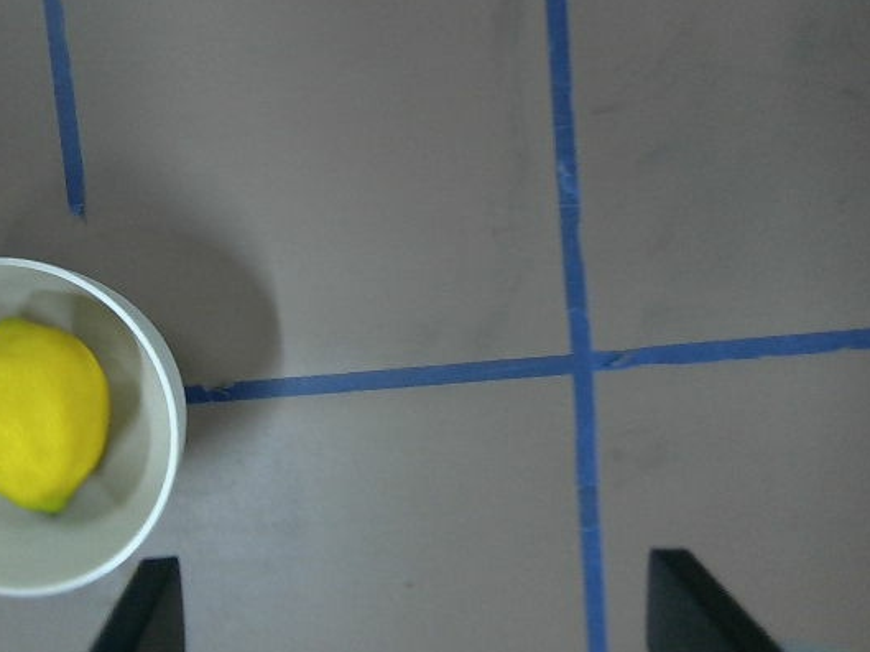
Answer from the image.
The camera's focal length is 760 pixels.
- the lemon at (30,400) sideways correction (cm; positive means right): -15.8
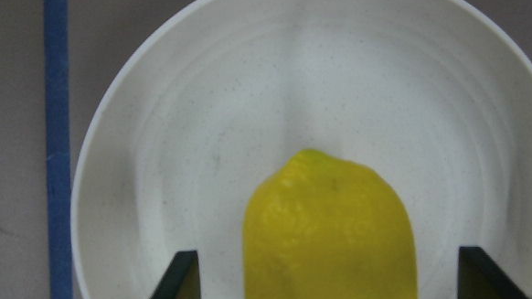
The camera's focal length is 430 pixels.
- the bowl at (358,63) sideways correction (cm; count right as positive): +1.6
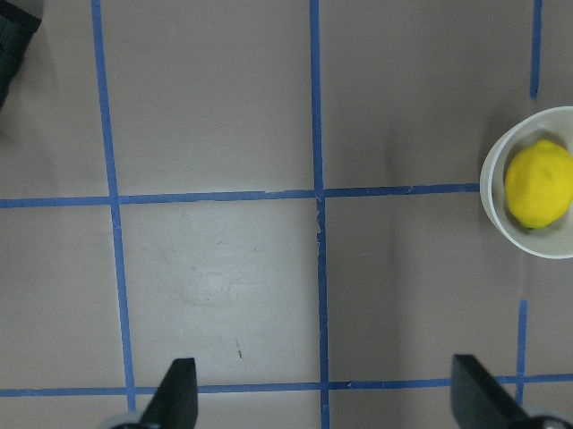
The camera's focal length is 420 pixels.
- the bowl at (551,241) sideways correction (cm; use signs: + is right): +27.0
